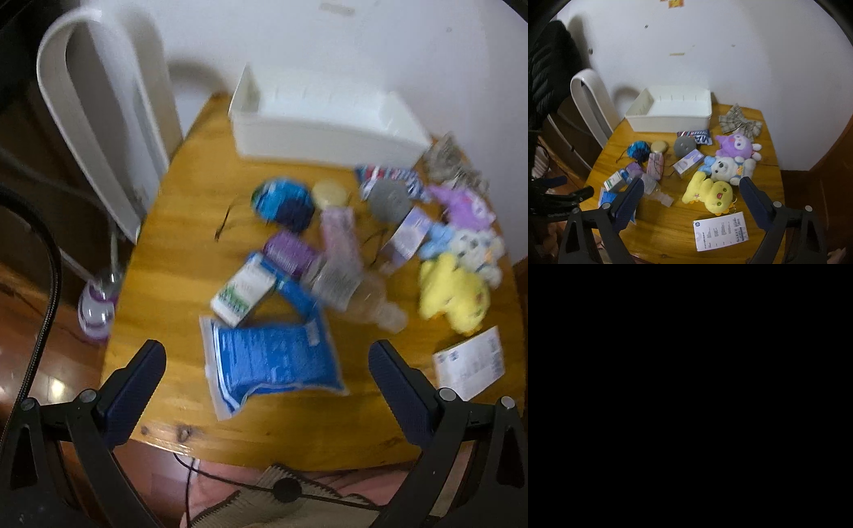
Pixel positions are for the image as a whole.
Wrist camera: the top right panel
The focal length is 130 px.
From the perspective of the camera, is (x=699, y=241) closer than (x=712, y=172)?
Yes

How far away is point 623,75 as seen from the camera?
54.9 centimetres

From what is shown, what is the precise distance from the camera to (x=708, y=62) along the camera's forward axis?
1.584 feet

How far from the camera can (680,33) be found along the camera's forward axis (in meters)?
0.38

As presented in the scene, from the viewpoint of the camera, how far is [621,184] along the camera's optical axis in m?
0.32

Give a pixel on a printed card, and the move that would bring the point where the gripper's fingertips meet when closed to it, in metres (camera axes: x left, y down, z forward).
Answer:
[721,231], offset (-0.068, 0.174, 0.098)

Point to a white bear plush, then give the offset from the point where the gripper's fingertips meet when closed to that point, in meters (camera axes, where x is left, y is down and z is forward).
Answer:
[729,168], offset (-0.095, 0.034, 0.169)

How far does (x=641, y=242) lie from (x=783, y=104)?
81.3cm

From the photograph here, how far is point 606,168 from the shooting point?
1.202ft

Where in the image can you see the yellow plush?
(711, 195)

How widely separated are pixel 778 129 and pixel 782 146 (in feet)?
0.60

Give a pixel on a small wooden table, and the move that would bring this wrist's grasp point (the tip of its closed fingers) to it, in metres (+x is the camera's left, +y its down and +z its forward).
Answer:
(674, 227), offset (0.042, 0.176, 0.121)

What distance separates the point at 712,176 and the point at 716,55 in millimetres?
491

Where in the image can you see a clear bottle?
[654,189]

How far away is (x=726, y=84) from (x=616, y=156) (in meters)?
0.57

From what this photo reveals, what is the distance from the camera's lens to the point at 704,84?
1.859 ft

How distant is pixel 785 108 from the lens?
52.4cm

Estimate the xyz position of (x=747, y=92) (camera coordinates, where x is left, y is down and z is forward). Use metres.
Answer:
(-0.275, -0.239, 0.541)

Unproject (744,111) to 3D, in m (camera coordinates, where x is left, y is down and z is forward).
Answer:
(-0.248, -0.134, 0.540)

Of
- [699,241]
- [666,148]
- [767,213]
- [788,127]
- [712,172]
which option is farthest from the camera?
[788,127]

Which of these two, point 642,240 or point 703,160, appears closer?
point 642,240

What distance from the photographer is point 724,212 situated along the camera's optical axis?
0.838 feet

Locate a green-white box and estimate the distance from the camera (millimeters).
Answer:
(615,181), 302 millimeters
